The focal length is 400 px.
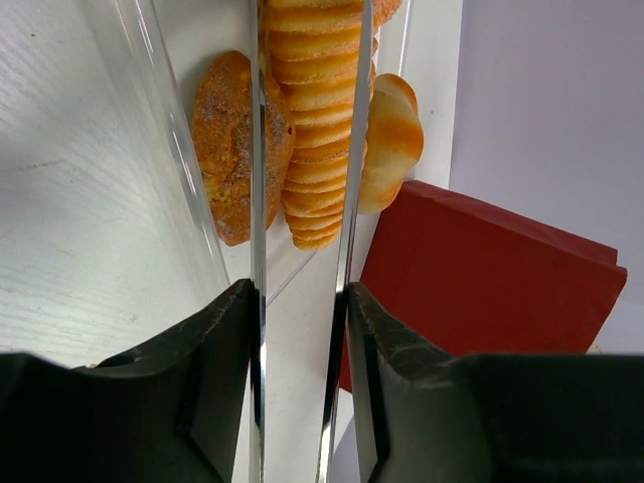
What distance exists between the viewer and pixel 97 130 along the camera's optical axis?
6.09 inches

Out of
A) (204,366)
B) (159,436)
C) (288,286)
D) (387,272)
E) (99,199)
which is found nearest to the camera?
(159,436)

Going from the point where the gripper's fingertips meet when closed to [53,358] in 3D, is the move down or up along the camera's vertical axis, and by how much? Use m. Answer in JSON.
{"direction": "down", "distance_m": 0.035}

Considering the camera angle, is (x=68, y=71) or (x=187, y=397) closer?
(x=187, y=397)

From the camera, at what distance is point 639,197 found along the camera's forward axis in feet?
1.99

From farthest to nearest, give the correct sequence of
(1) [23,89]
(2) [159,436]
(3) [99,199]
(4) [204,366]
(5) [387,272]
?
(5) [387,272] → (3) [99,199] → (1) [23,89] → (4) [204,366] → (2) [159,436]

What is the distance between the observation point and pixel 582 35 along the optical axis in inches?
16.98

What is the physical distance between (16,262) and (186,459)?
0.12 meters

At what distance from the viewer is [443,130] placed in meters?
0.62

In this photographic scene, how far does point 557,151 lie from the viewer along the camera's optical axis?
609 millimetres

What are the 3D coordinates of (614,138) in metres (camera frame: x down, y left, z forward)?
(-0.145, -0.408, 0.531)

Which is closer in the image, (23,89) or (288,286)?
(23,89)

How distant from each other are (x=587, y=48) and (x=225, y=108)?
1.519 ft

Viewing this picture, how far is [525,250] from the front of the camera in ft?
1.39

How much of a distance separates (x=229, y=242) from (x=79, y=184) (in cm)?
9.3

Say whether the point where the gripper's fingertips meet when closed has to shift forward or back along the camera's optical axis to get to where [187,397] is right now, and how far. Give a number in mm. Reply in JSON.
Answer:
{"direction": "back", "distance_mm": 74}

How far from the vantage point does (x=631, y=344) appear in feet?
2.92

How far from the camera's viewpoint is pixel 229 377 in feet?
0.36

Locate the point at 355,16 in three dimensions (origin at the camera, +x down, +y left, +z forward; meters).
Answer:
(-0.107, -0.019, 0.184)

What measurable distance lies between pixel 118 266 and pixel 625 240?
853 mm

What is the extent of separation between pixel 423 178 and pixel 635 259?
481 millimetres

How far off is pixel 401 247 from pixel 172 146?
0.37 m

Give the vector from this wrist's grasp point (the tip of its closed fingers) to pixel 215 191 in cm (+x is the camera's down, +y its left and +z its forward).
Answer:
(-4.4, 4.6, 5.4)

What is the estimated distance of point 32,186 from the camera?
143 mm

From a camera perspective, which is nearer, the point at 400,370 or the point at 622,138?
the point at 400,370

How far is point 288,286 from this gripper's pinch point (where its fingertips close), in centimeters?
21.3

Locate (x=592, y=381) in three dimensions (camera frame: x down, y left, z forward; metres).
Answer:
(0.011, -0.023, 0.033)
